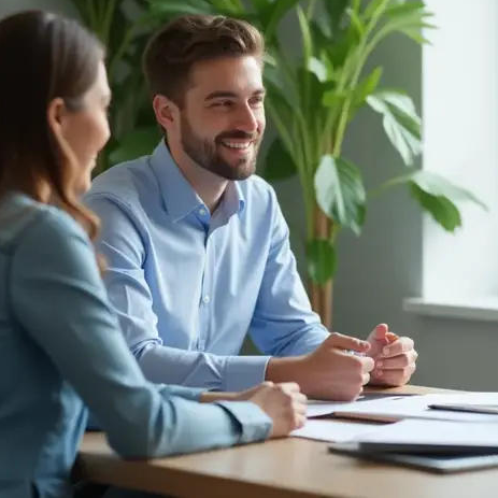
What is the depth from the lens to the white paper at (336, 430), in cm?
296.2
